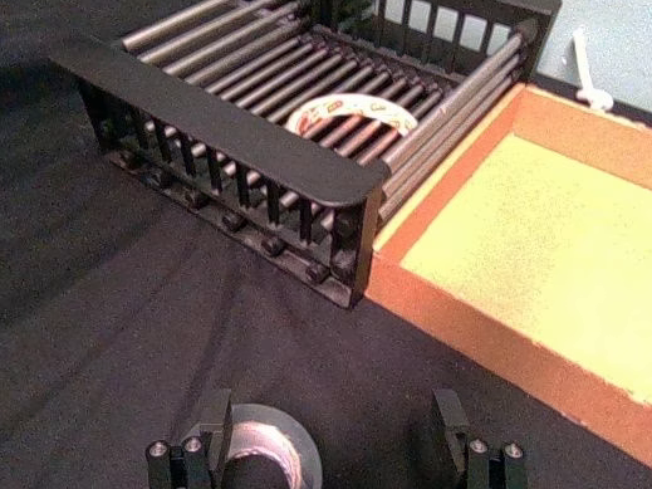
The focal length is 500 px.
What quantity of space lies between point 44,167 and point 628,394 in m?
0.368

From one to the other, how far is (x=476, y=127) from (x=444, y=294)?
13.7 cm

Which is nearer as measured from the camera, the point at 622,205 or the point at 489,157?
the point at 622,205

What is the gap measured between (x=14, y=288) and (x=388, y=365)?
0.210m

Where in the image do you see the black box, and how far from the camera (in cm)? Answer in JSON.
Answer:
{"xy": [225, 117], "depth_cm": 23.5}

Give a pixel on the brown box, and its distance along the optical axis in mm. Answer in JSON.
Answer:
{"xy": [563, 363], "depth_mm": 210}

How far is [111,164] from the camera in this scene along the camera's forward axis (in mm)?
346

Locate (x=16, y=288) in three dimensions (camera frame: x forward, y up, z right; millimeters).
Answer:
(270, -25, -173)

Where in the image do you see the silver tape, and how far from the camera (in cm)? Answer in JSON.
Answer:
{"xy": [271, 454], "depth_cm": 20.2}

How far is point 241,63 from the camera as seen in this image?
41.7 centimetres

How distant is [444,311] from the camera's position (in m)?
0.238

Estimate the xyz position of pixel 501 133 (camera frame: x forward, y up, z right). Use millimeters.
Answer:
(362, 80, 127)

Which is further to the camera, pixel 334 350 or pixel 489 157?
pixel 489 157

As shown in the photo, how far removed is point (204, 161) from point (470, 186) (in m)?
0.180

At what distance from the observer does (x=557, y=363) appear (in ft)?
0.696

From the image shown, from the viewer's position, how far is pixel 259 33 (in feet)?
1.412

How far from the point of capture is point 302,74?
1.390 feet

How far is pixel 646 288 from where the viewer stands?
0.280m

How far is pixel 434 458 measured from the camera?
0.214 meters

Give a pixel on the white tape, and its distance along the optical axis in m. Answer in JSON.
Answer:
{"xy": [349, 112], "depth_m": 0.366}

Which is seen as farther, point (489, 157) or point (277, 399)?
point (489, 157)
